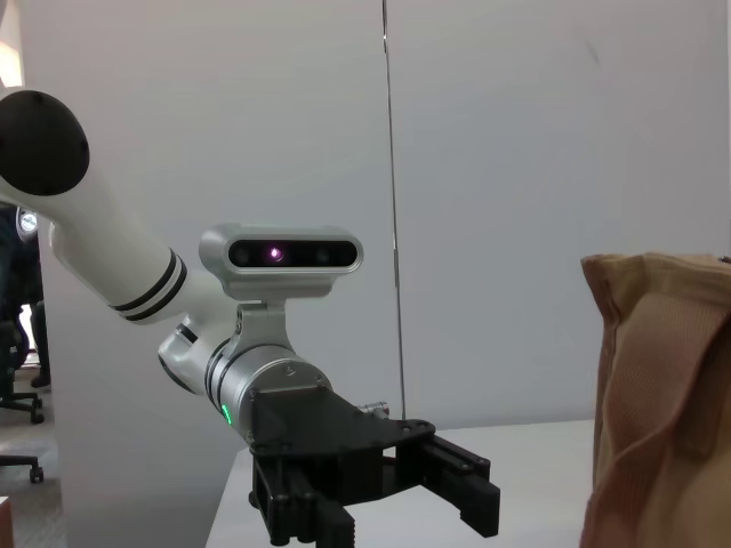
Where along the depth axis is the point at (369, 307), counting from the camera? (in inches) about 31.6 in
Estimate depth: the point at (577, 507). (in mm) about 635 mm
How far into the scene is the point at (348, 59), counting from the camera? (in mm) about 771 mm
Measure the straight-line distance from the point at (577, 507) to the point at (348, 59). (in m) about 0.517 m
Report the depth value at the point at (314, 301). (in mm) about 800 mm
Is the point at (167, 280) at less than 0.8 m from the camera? yes
